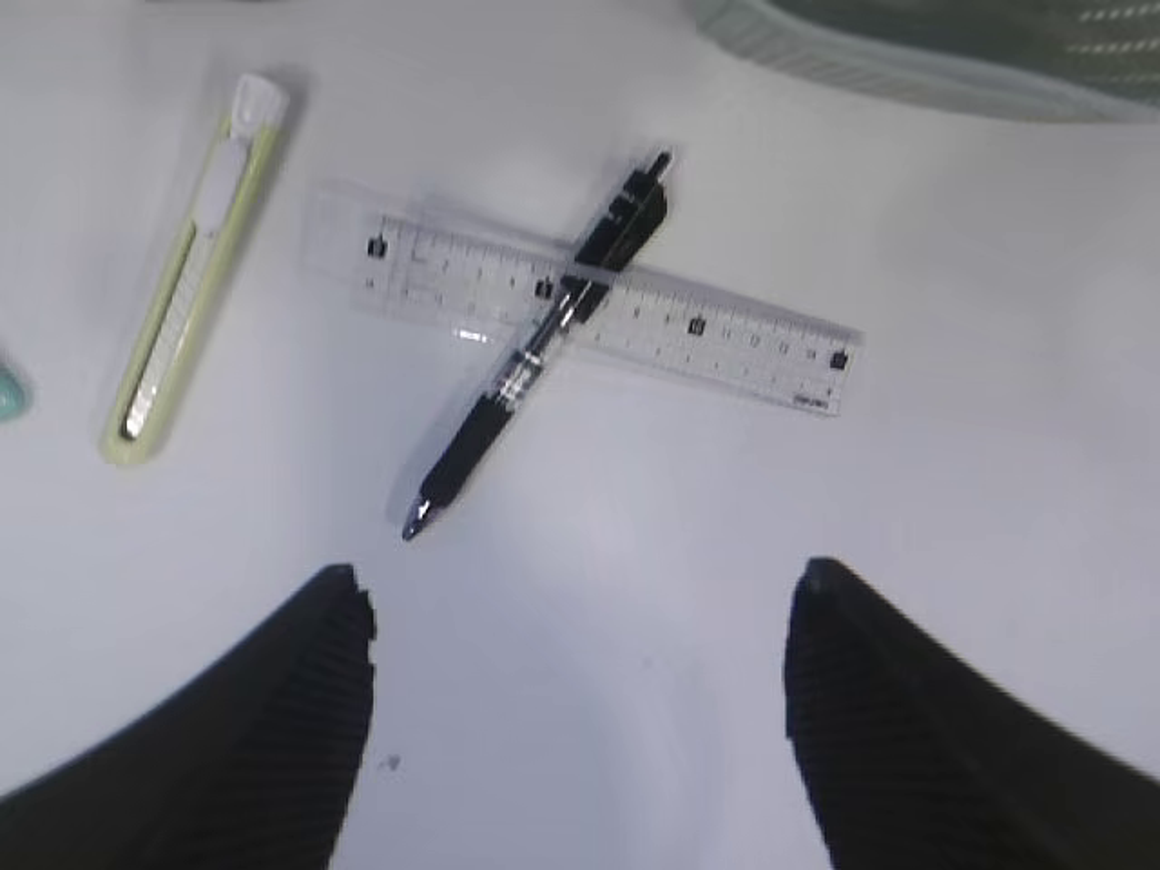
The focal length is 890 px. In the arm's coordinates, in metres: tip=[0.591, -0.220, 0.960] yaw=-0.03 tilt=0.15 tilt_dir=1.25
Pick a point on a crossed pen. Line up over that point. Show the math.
Crossed pen: pixel (530, 354)
Going straight down, the gripper lands at: (542, 339)
Gap right in the picture ≈ -0.004 m
Gap up in the picture ≈ -0.004 m
Picture right, in the arm's axes = (cos(yaw), sin(yaw)) = (cos(-0.03), sin(-0.03)) = (1.000, -0.030)
Picture up, in the arm's axes = (-sin(yaw), cos(yaw)) = (0.030, 1.000)
Move = gap right × picture right + gap up × picture up = -0.004 × (1.000, -0.030) + (-0.004) × (0.030, 1.000) = (-0.004, -0.004) m
Target = tip + move = (0.591, -0.220) + (-0.004, -0.004) = (0.587, -0.224) m
Distance to move = √((-0.004)² + (-0.004)²) = 0.006 m
Lined up before moving (within 0.02 m)? 0.006 < 0.02, so yes
